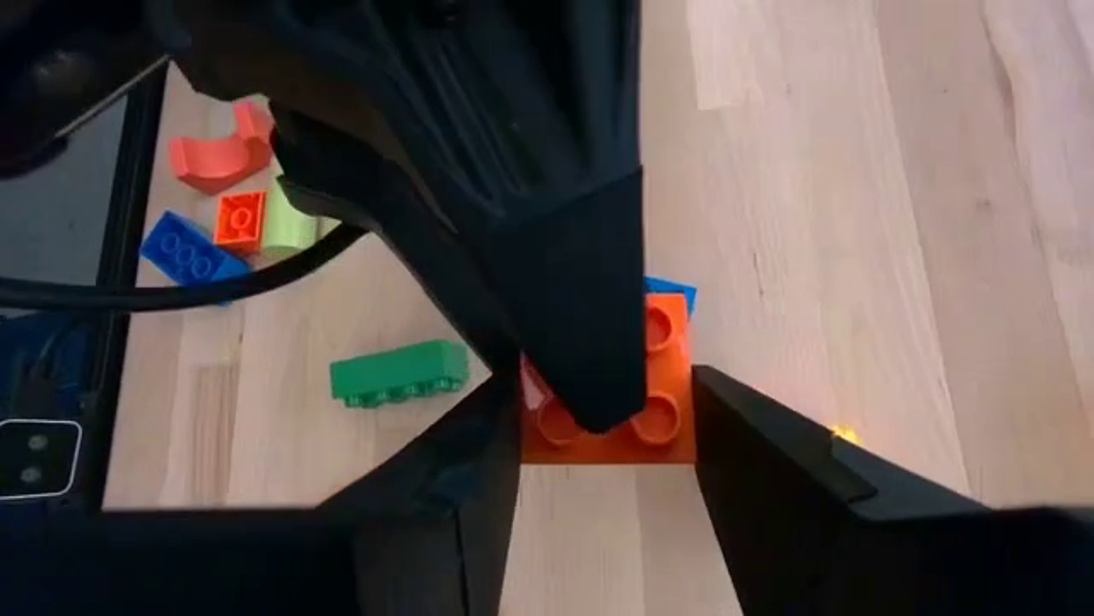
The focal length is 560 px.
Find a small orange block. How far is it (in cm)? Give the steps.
Position in the image: (241, 206)
Opposite edges: (236, 251), (242, 193)
Span in pixels = √((242 - 236)² + (251 - 193)²) = 58 px
Physical span ≈ 3.6 cm
Distance = focal length · physical span / span in pixels = 560 · 3.6 / 58 = 34.8 cm
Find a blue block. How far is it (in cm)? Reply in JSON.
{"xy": [195, 262], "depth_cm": 32.9}
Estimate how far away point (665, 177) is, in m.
0.30
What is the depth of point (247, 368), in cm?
33.2
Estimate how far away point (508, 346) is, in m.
0.12
